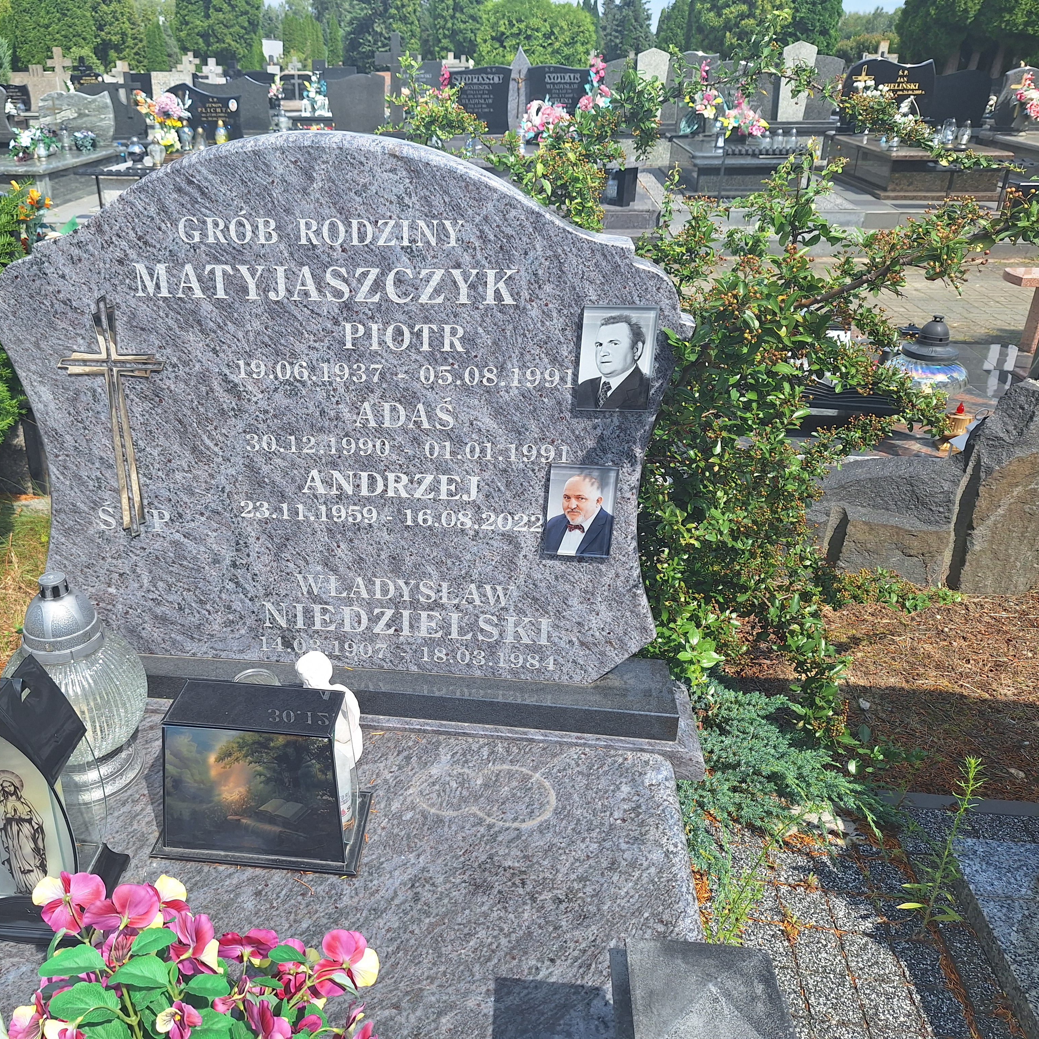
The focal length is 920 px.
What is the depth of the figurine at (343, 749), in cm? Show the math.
Endpoints: (304, 654), (354, 825)
Actual size: about 27.1 cm
Size in pixels = sqrt((354 - 304)^2 + (825 - 654)^2) = 178 px
Depth = focal length * actual size / size in pixels = 920 * 27.1 / 178 = 140.1 cm
